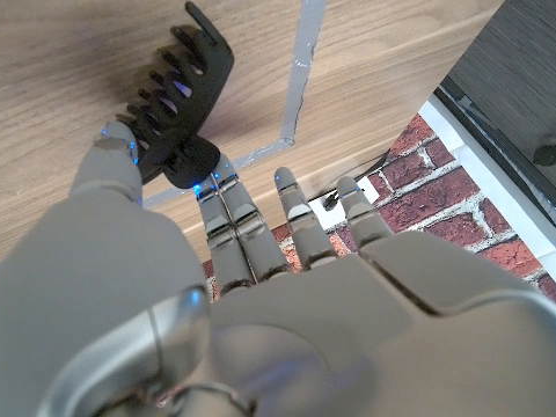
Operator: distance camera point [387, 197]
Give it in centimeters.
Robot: Point [387, 197] sits about 57 cm away.
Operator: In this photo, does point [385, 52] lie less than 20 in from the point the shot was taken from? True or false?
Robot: true
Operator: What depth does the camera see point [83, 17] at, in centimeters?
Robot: It's about 11 cm away.
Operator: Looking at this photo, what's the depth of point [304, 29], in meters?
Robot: Somewhere near 0.18 m.
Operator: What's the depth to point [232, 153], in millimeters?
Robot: 247 mm, roughly.
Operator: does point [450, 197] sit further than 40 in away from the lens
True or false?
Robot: false
